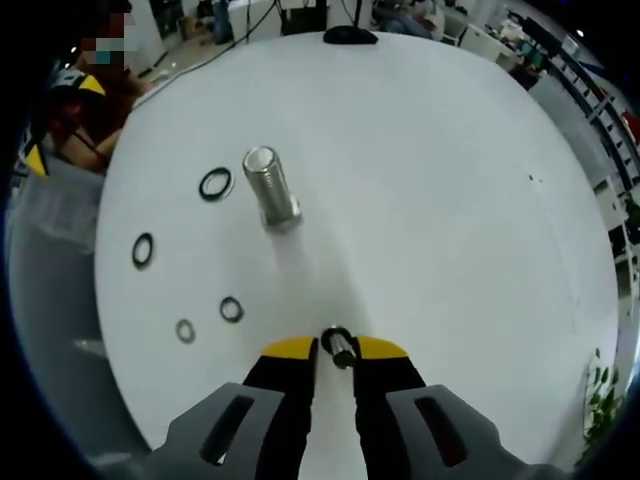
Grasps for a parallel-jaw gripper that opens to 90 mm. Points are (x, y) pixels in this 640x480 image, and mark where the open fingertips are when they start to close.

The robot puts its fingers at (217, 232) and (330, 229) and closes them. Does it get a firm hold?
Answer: No

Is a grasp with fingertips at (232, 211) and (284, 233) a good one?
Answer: No

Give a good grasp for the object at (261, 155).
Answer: [[225, 204], [317, 176]]

